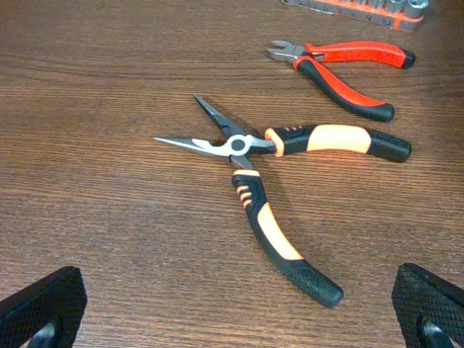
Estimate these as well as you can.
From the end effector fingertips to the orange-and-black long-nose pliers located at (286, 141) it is 0.13 meters.
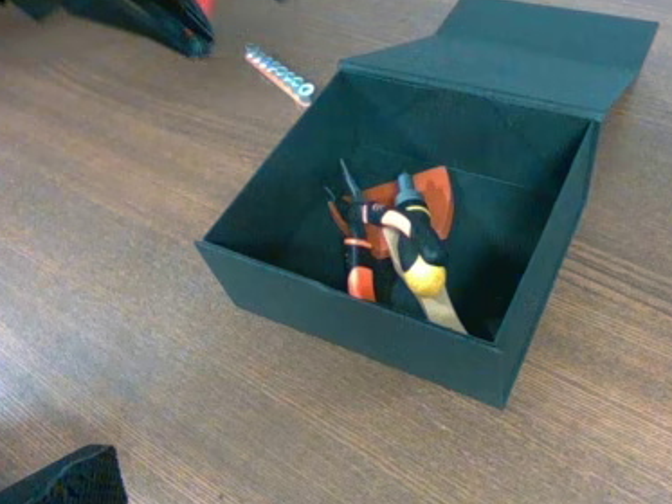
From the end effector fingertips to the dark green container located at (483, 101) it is 0.35 meters.
